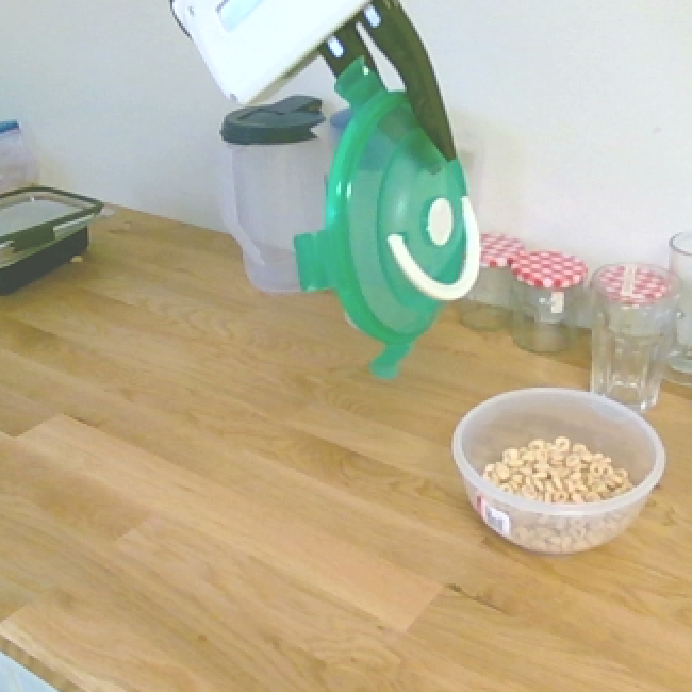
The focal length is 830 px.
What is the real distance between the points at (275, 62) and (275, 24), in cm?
2.2
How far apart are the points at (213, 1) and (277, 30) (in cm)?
4.5
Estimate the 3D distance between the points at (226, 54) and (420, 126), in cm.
13.2
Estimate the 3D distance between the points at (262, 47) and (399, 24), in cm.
8.8
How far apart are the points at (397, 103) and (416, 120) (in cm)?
1.7
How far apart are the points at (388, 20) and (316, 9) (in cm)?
4.4
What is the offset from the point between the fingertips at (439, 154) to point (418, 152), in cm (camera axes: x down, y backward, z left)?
0.1, 0.8, 1.3
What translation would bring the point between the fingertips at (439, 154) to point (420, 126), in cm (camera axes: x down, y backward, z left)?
-1.3, 1.6, 1.1
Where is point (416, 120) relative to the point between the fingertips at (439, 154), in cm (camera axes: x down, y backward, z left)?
-1.6, 1.7, 1.4
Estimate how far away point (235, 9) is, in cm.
50.7
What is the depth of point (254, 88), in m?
0.526
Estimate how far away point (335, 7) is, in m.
0.483
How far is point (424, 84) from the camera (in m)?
0.502
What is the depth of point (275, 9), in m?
0.496
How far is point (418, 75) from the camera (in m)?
0.497
